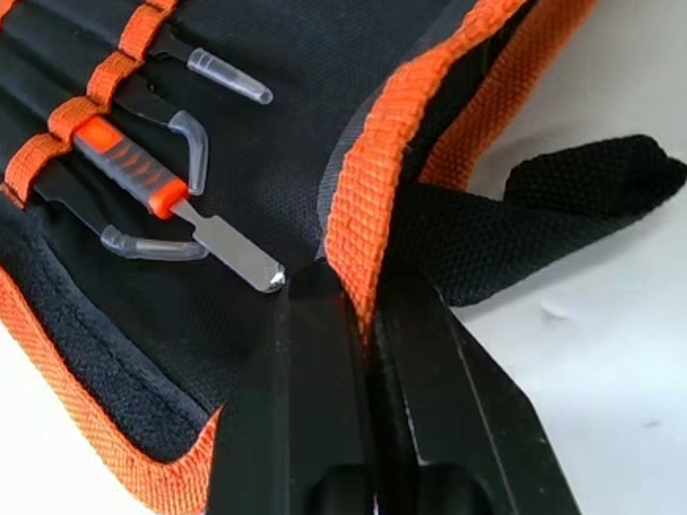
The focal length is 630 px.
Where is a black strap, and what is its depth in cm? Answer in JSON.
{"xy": [569, 197], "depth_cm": 10.9}
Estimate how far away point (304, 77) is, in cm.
14.6
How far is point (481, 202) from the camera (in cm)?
11.1
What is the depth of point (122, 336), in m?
0.133
